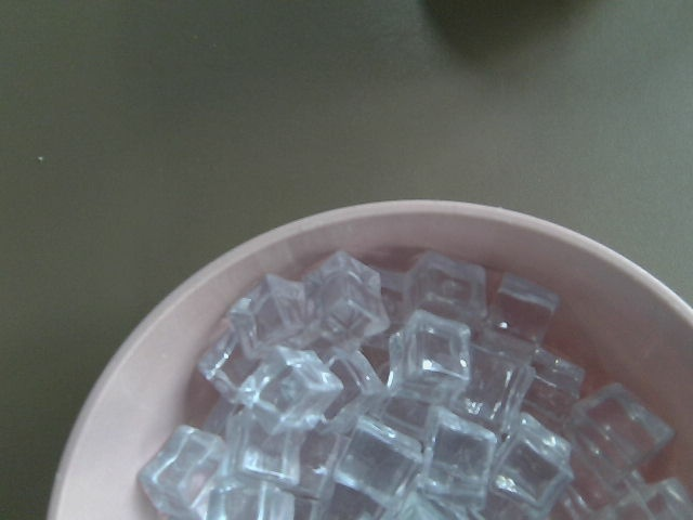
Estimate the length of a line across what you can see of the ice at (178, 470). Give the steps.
True span ≈ 2.2 cm
Opposite edges: (150, 461), (212, 482)
Span in pixels = sqrt((212 - 150)^2 + (482 - 461)^2) = 65 px
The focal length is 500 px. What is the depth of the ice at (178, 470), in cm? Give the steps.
Depth = focal length * true span / span in pixels = 500 * 2.2 / 65 = 16.9 cm
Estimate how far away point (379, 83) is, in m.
0.23
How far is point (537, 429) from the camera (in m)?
0.17
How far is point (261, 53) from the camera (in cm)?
23.5
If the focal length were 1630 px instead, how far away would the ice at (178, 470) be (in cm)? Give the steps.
Depth = focal length * true span / span in pixels = 1630 * 2.2 / 65 = 55.2 cm
